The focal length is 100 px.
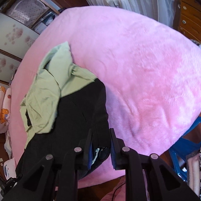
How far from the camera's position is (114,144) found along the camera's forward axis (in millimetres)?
81

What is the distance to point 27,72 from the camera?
28.11 inches

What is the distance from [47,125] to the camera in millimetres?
331

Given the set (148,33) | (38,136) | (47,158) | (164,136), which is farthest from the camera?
(38,136)

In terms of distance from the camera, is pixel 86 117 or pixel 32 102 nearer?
pixel 86 117

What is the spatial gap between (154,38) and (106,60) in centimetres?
18.7

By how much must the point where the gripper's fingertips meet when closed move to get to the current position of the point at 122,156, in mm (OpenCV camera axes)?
(15, 2, -60)

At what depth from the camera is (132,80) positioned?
0.24 m

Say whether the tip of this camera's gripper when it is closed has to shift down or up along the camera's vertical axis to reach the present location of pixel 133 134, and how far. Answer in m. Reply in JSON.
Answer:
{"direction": "down", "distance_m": 0.040}

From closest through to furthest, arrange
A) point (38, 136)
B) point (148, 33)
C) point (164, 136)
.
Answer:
point (164, 136) < point (148, 33) < point (38, 136)

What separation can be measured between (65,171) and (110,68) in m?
0.27

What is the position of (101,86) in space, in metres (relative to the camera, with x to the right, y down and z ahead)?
(0.003, -0.040, 0.264)

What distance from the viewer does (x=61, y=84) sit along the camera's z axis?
34.5cm

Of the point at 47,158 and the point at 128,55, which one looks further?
the point at 128,55

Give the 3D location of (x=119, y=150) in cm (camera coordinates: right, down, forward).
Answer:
(1.7, 4.4, 7.4)

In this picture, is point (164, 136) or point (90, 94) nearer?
point (164, 136)

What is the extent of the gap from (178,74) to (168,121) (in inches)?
4.94

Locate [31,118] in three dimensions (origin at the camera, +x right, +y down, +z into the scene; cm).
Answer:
(-34.8, 8.7, 37.9)

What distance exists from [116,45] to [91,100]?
0.656 feet

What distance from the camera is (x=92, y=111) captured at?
10.44 inches

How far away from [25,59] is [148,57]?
145.5 centimetres

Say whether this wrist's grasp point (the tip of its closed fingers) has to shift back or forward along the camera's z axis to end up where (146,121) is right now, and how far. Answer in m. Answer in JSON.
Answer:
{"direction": "forward", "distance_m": 0.079}

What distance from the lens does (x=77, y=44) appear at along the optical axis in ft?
1.23

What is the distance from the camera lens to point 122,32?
0.28 meters

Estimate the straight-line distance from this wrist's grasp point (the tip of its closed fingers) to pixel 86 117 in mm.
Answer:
151

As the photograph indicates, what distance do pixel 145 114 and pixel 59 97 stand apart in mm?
293

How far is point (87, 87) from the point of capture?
289mm
